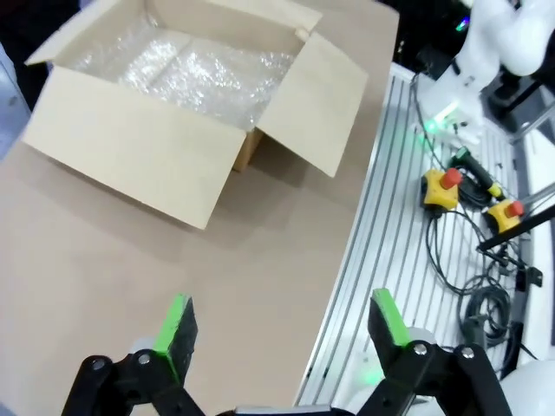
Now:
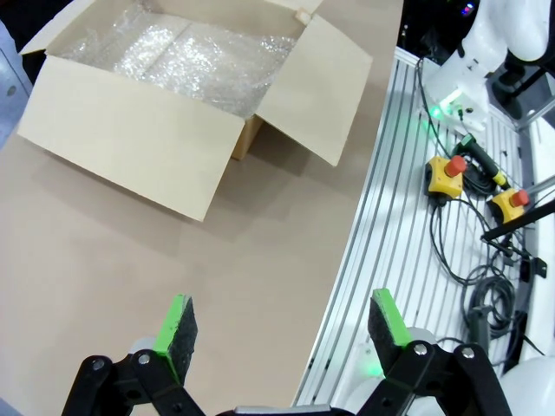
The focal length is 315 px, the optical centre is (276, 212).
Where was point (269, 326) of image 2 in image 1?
[268, 332]
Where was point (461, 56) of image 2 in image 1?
[457, 72]
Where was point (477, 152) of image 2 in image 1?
[472, 164]
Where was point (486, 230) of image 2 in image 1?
[482, 240]
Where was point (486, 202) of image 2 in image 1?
[482, 213]
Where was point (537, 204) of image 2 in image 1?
[531, 213]
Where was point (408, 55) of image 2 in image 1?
[403, 70]
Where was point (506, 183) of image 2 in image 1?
[501, 194]
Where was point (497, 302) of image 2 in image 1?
[493, 312]
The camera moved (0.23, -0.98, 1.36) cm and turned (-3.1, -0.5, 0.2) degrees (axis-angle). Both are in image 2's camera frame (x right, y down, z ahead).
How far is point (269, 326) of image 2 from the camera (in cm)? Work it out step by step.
Match in image 1: (268, 332)
Lens distortion: too large to triangulate
Depth ≈ 37.8 cm
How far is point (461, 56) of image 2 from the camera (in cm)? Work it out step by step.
Match in image 1: (457, 72)
Lens distortion: too large to triangulate
Depth ≈ 61.5 cm
